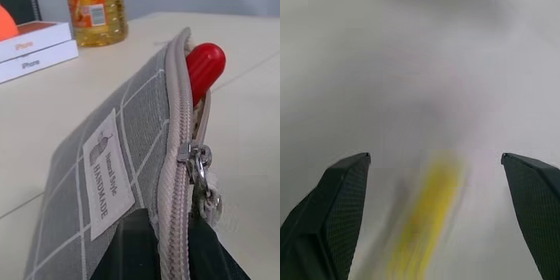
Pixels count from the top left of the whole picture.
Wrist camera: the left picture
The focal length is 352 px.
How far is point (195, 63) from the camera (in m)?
0.129
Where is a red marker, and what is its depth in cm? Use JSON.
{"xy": [204, 66], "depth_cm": 12.9}
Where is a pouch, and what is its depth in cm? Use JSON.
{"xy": [108, 180], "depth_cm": 13.2}
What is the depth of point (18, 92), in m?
0.475
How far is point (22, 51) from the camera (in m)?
0.522
